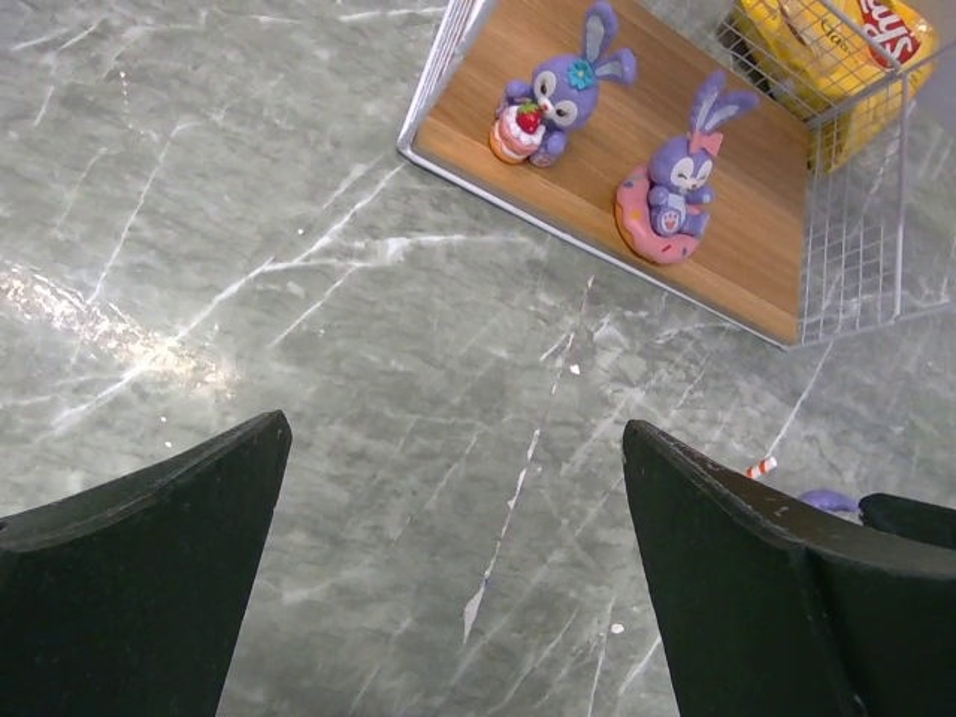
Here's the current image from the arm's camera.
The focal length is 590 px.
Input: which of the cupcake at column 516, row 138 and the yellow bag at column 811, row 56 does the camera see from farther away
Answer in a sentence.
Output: Between the cupcake at column 516, row 138 and the yellow bag at column 811, row 56, the one lying at greater depth is the yellow bag.
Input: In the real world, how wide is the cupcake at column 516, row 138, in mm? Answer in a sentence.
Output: The physical width of the cupcake at column 516, row 138 comes out to 28 millimeters.
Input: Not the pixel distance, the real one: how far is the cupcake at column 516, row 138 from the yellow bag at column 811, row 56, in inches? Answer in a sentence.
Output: Between the cupcake at column 516, row 138 and the yellow bag at column 811, row 56, the distance is 11.4 inches.
